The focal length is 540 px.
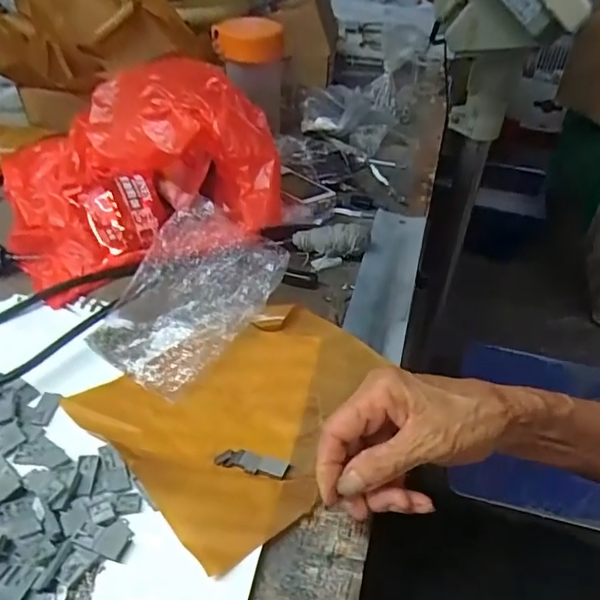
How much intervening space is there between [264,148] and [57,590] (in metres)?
0.412

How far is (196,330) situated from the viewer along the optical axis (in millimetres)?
436

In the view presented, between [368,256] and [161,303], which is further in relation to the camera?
[368,256]

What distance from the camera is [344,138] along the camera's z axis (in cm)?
75.9

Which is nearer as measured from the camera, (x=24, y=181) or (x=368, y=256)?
(x=368, y=256)

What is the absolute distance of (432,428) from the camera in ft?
0.892

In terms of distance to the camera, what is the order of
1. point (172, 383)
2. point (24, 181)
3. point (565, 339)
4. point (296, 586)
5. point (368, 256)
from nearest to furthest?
point (296, 586)
point (172, 383)
point (368, 256)
point (24, 181)
point (565, 339)

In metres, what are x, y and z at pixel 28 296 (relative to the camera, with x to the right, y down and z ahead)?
(-0.245, -0.001, 0.504)

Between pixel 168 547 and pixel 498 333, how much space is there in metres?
1.583

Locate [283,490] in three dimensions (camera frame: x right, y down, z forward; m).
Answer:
(-0.011, 0.123, 0.335)

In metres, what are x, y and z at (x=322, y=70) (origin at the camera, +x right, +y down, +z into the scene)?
(0.038, -0.363, 0.909)

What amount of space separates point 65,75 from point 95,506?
591 millimetres

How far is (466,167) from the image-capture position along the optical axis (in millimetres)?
701

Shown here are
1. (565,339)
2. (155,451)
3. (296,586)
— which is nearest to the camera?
(296,586)

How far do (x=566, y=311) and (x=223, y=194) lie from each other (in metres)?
1.343

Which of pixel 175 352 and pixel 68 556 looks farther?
pixel 175 352

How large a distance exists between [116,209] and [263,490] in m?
0.319

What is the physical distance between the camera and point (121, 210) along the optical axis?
531 millimetres

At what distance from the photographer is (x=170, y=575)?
0.285 meters

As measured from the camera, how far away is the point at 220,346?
1.385 feet

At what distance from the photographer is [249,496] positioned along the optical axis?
331mm

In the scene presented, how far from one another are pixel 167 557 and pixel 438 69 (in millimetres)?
888

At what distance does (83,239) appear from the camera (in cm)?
53.5
